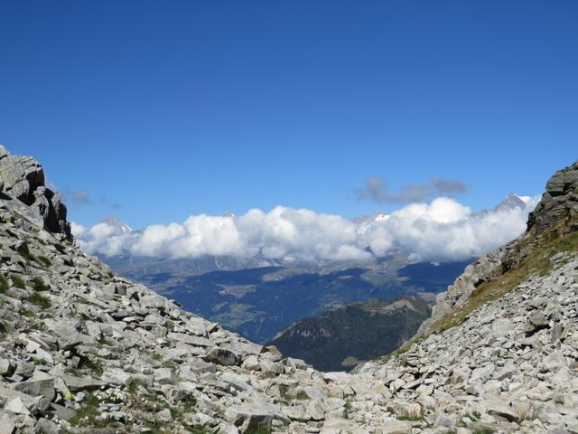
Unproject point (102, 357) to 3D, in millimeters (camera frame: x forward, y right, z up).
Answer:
(20750, -7977, -6007)

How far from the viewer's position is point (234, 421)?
705 inches

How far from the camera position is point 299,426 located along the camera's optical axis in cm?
1930

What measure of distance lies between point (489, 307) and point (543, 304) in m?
16.0

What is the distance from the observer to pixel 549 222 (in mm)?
74688

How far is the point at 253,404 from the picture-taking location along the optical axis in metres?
20.8

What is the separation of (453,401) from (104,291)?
893 inches

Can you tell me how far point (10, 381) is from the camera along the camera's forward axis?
1499cm

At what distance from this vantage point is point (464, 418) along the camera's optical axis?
18500 mm

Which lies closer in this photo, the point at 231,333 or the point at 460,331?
the point at 231,333

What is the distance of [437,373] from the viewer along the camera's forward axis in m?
31.0

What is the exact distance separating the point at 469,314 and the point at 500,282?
12.6 m

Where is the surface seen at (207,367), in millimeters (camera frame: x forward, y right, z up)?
(24781, -4175, -7681)

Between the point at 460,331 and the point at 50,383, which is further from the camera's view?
the point at 460,331

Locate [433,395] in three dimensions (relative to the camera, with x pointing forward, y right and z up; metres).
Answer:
(25.12, 7.46, -9.24)

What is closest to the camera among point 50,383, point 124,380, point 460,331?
point 50,383

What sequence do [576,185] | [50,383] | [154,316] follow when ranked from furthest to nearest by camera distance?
[576,185], [154,316], [50,383]

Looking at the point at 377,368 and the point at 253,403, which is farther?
the point at 377,368

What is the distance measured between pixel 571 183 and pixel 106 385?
256 feet

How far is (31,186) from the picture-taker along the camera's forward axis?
46438 mm

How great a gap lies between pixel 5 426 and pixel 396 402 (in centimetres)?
1772

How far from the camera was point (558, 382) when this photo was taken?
22.3 meters

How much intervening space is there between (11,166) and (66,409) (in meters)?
39.4
